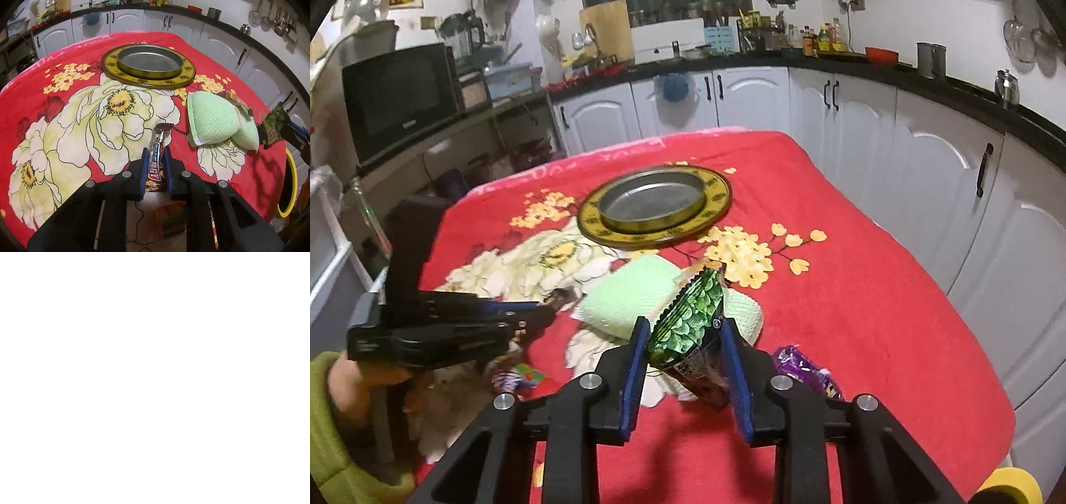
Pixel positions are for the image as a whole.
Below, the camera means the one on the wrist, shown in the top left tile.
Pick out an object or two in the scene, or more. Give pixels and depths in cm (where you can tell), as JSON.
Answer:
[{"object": "red flowered cloth", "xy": [77, 58], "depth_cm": 21.3}, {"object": "metal pan", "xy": [149, 64], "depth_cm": 22.7}, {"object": "yellow-rimmed bin", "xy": [290, 184]}, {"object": "yellow-rimmed tray", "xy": [110, 64], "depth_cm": 19.6}]

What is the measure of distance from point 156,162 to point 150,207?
45 millimetres

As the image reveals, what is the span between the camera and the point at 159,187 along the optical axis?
0.098 metres

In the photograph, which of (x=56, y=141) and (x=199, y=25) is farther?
(x=199, y=25)

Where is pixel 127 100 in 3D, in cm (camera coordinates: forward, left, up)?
(14.9, 3.5, 2.9)

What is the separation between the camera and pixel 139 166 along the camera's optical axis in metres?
0.089

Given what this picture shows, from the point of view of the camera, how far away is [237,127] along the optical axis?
0.431ft

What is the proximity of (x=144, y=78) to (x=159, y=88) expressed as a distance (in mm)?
35

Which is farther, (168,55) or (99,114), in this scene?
(168,55)

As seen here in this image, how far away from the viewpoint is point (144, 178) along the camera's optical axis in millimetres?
80

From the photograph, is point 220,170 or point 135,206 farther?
point 220,170

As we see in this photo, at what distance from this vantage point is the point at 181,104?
168mm

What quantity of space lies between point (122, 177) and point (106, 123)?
7.0cm

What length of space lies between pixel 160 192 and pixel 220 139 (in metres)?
0.093

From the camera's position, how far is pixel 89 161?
0.332ft

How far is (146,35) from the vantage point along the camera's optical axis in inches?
13.41

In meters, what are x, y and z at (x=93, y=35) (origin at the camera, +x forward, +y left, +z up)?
(0.874, 0.640, 0.922)

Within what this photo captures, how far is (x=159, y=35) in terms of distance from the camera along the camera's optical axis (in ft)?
1.143
